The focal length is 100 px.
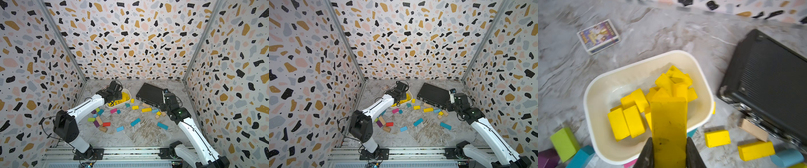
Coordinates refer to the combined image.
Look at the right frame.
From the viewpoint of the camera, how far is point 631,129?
0.198 meters

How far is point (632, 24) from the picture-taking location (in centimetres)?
29.3

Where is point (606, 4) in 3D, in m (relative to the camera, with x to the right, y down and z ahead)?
(-0.201, -0.224, 0.297)

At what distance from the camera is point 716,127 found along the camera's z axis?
25.9 centimetres

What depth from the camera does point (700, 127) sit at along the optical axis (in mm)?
254

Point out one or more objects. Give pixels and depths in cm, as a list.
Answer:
- long yellow bar [669, 117]: 7.2 cm
- white tub [629, 74]: 22.1 cm

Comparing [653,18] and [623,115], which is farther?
[653,18]

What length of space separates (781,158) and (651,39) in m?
0.447

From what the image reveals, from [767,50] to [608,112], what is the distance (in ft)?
1.406

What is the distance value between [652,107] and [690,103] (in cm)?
19.7

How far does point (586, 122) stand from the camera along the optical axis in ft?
0.719

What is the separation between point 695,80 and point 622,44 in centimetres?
22.3

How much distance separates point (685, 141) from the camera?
7.3cm

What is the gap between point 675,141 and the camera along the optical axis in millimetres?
72

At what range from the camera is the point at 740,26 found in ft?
1.159

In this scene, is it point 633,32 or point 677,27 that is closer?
point 633,32

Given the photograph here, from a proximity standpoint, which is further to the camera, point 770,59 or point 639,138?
point 770,59

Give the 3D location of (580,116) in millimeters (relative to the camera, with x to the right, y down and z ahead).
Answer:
(-217, 72, 220)
